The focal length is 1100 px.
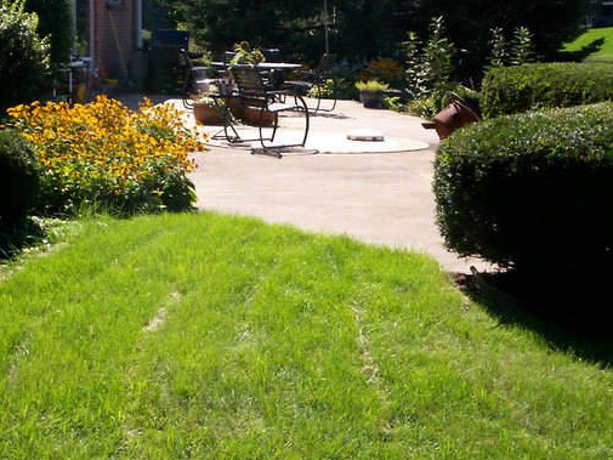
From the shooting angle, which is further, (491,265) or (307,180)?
(307,180)

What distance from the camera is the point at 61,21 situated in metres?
15.3

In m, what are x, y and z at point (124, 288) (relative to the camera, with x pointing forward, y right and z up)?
(6.34, -1.06, -0.34)

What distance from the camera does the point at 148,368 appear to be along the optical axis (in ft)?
16.7

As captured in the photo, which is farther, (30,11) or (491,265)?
(30,11)

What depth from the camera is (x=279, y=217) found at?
9.30 m

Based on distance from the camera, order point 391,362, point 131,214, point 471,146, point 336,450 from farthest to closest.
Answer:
point 131,214 > point 471,146 > point 391,362 > point 336,450

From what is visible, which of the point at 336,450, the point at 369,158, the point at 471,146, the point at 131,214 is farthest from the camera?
the point at 369,158

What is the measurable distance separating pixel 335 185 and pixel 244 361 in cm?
607

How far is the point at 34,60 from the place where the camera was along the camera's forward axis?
12.4m

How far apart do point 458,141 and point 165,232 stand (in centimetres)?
227

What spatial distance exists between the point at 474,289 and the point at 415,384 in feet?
6.65

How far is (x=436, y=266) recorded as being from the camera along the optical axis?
7.47 metres

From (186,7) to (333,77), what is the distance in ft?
24.3

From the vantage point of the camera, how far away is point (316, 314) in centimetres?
607

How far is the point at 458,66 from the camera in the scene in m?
28.7

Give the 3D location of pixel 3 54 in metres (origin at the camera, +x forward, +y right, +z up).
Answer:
(12.01, -3.35, 1.94)

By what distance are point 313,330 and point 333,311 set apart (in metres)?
0.39

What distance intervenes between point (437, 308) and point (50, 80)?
9056mm

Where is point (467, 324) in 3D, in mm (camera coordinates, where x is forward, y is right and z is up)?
(6178, 895, -527)

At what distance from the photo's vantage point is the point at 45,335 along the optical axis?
5.46 meters

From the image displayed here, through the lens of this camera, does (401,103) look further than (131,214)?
Yes

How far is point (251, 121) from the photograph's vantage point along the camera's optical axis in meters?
16.2
